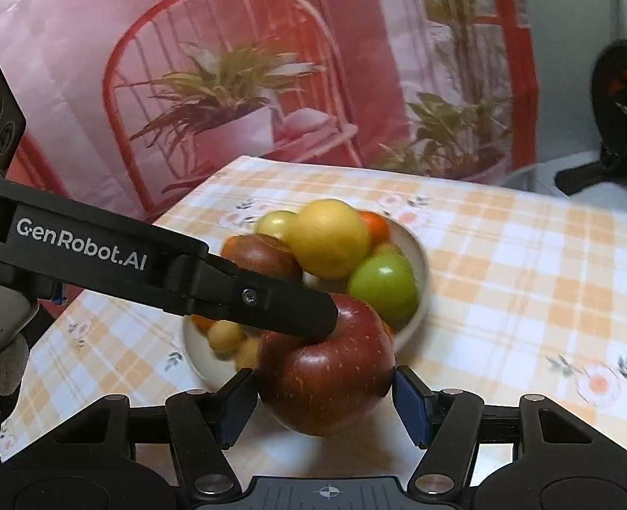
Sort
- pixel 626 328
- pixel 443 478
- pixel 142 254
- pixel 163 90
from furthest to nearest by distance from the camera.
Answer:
pixel 163 90 > pixel 626 328 > pixel 142 254 > pixel 443 478

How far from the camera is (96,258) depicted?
0.08 meters

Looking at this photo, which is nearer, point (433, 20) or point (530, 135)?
point (433, 20)

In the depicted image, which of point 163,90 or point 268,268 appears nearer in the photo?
point 268,268

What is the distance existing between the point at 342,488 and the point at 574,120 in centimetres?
154.9

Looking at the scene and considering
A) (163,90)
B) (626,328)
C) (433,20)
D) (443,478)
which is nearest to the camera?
(443,478)

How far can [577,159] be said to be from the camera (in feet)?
3.82

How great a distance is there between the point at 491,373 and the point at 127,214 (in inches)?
25.58

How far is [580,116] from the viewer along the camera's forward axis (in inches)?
43.11

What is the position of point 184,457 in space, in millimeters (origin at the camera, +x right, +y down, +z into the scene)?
(-26, 39, 63)

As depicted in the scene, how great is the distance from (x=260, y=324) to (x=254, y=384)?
0.02m

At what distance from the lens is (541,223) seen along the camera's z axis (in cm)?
29.3

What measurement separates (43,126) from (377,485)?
0.70 metres

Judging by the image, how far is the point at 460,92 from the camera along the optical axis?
70.8 cm

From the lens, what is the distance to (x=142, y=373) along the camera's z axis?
29.5 cm

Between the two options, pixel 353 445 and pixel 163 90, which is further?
pixel 163 90

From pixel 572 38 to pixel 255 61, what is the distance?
114.0 cm

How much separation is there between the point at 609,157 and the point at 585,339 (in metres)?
1.25

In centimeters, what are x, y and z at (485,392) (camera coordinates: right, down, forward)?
(10.3, 8.1, 19.7)

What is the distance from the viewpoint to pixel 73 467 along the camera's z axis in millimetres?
51

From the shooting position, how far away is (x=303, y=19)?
1.817ft

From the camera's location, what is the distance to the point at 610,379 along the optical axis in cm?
16.7

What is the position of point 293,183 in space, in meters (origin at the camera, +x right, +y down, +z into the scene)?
(-0.026, -0.094, 0.483)
